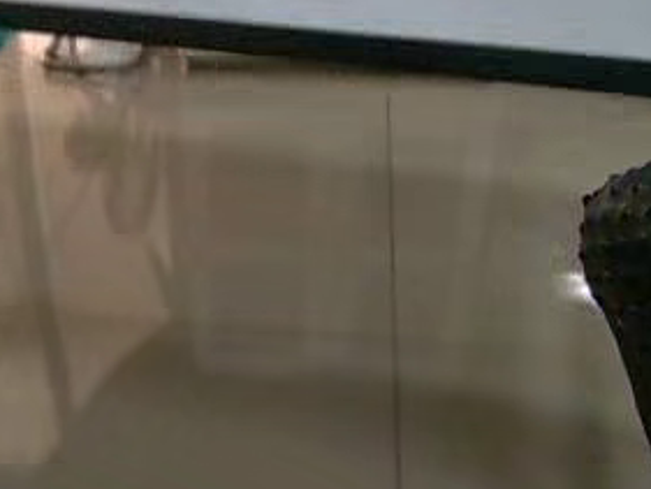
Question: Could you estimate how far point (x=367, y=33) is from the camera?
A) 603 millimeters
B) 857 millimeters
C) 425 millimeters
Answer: C) 425 millimeters

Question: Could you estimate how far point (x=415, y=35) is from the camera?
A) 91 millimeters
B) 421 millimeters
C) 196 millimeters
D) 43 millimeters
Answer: B) 421 millimeters

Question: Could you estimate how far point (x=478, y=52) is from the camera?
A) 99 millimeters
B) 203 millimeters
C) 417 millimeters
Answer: C) 417 millimeters

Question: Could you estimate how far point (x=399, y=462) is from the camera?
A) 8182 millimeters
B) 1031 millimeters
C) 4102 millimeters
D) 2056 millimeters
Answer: B) 1031 millimeters

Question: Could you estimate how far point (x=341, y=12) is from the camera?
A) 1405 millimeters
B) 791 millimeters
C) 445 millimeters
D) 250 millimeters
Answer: C) 445 millimeters

